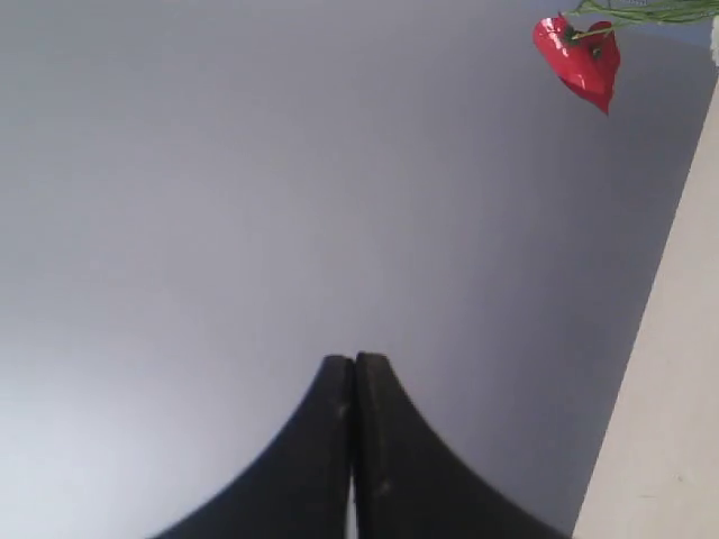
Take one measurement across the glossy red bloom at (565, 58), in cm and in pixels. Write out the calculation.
Actual size ≈ 9.4 cm
Edges: (538, 50), (616, 74)
Size in the image = √((616 - 538)² + (74 - 50)²) = 82 px
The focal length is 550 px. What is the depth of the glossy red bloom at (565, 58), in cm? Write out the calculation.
Depth = focal length × actual size / size in the image = 550 × 9.4 / 82 = 63.0 cm
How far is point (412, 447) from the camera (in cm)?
8.0
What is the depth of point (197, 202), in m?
0.691
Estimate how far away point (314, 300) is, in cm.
70.7
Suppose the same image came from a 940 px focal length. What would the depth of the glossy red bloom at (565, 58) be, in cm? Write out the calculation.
Depth = focal length × actual size / size in the image = 940 × 9.4 / 82 = 107.8 cm
